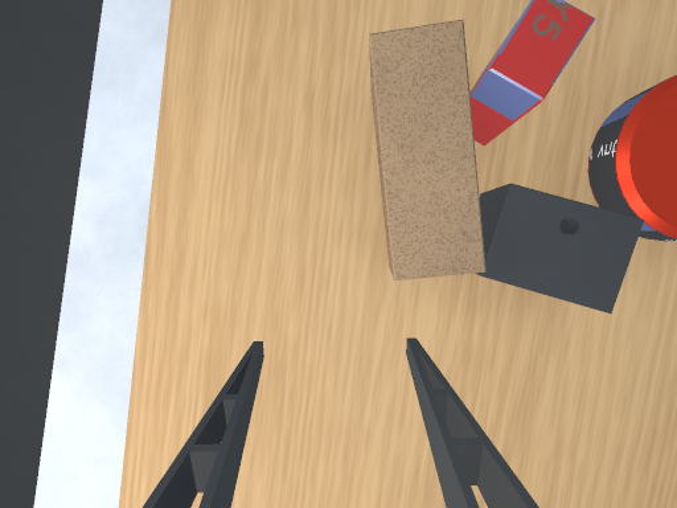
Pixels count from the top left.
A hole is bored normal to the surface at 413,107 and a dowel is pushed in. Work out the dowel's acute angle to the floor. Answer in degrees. 90 deg.
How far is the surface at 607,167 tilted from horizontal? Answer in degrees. 90 deg.
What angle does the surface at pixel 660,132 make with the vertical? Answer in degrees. 90 deg.
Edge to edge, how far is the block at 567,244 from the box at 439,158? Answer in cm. 0.4 centimetres.
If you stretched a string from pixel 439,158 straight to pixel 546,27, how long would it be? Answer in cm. 6.0 centimetres.
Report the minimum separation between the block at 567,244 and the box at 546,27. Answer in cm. 2.7 centimetres.
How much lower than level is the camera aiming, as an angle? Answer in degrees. 84 deg.
